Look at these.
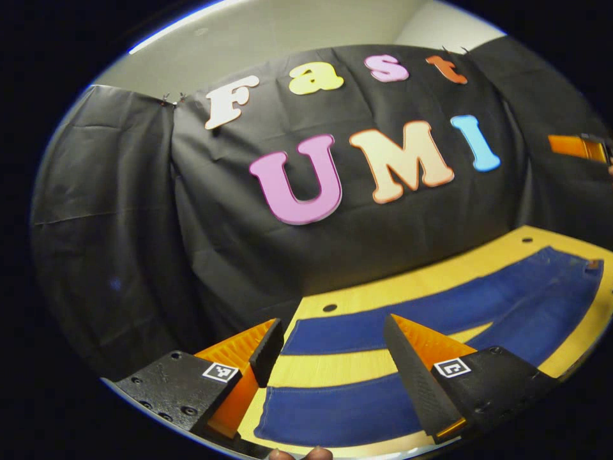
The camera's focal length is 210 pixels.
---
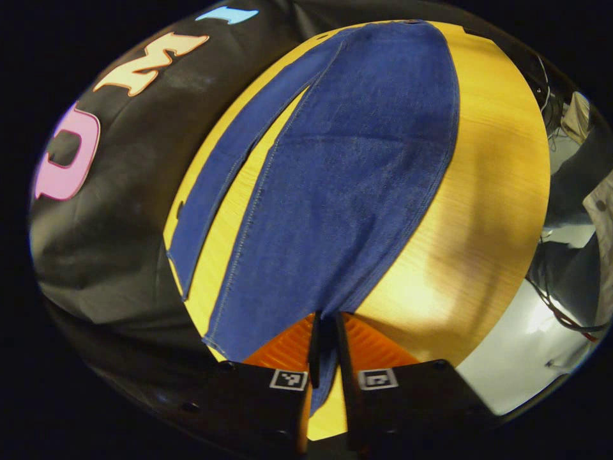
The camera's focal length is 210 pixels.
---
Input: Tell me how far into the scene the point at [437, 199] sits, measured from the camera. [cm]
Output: 11 centimeters
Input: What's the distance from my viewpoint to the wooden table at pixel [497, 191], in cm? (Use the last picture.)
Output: 8 centimeters
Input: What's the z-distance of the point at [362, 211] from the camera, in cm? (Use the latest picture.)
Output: 14 centimeters
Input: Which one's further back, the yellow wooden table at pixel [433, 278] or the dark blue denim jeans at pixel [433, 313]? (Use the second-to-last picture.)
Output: the yellow wooden table
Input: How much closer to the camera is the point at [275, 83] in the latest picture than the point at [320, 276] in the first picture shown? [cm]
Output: 37 centimeters
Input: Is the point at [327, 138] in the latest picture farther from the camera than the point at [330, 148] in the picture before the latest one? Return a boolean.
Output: false
